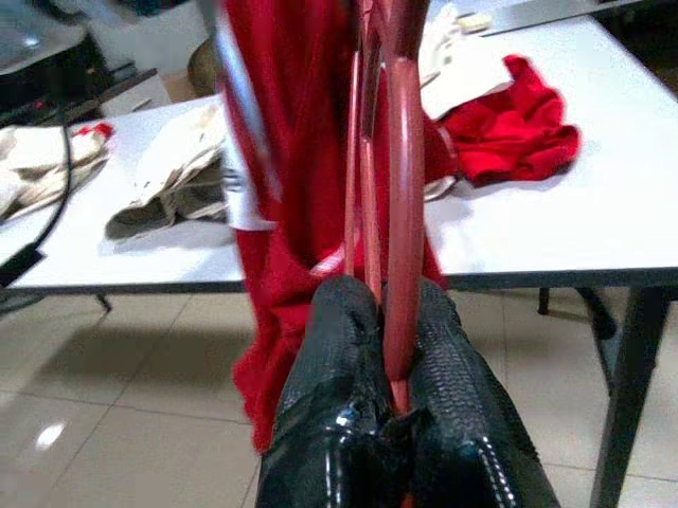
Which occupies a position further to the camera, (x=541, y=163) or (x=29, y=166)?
(x=29, y=166)

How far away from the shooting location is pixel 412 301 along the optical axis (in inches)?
2.40

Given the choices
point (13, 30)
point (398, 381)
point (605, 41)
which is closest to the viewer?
point (398, 381)

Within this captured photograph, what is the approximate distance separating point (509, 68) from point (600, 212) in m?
0.18

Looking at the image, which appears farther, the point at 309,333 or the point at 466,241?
the point at 466,241

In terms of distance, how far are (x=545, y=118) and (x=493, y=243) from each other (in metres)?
0.16

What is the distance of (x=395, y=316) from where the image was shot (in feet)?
0.20

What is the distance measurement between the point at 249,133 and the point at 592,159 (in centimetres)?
32.7

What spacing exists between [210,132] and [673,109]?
47.9 cm

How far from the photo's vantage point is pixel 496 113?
0.41 m

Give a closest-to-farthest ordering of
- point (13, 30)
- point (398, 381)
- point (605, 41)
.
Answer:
point (398, 381)
point (13, 30)
point (605, 41)

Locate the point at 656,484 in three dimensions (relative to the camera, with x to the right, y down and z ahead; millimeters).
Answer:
(575, 426, 774)

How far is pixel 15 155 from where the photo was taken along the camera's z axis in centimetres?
76.2

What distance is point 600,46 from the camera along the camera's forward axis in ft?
2.05

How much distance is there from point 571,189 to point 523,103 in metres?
0.11

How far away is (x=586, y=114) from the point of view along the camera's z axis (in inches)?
18.35

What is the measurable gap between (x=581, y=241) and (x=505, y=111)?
16.2 centimetres

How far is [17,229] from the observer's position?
60.6cm

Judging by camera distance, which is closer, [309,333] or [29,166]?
[309,333]

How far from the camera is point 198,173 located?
0.47 metres

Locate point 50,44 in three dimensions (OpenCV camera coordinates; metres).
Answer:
(-0.151, -0.107, 0.221)

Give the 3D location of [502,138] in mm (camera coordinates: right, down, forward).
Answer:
(151, -104, 394)

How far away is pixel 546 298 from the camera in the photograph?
43.38 inches
